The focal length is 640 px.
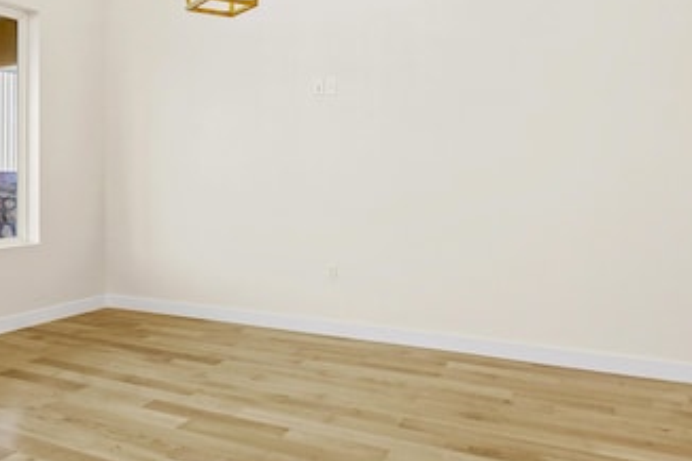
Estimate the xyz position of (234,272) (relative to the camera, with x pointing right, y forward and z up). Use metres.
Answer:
(-0.87, 4.94, -0.32)

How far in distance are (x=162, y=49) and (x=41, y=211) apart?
1.61 meters

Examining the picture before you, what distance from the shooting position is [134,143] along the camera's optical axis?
517cm

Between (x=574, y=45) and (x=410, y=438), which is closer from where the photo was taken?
(x=410, y=438)

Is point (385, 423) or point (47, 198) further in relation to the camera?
point (47, 198)

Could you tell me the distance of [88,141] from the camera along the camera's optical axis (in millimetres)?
5097

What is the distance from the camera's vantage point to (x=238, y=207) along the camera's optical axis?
16.0ft

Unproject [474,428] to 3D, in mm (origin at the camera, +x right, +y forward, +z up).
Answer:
(545, 3063, -860)

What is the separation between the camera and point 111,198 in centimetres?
529

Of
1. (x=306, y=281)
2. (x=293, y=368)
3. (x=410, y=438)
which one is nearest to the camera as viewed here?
(x=410, y=438)

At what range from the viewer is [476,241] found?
14.1 feet

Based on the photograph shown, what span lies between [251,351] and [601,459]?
210cm

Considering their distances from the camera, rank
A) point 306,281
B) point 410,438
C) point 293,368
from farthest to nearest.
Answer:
point 306,281 > point 293,368 > point 410,438

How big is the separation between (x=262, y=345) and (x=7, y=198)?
225 cm

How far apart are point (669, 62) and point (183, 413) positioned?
3.22 metres

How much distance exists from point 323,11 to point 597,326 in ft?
8.80

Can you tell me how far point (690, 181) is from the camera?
12.6ft

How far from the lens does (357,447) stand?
109 inches

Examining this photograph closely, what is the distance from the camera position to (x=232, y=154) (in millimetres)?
4866

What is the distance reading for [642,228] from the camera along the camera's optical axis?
396 cm

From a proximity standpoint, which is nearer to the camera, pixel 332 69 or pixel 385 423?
pixel 385 423

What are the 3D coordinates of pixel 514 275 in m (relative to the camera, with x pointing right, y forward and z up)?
(1.02, 4.23, -0.26)

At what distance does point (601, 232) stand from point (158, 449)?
278 centimetres
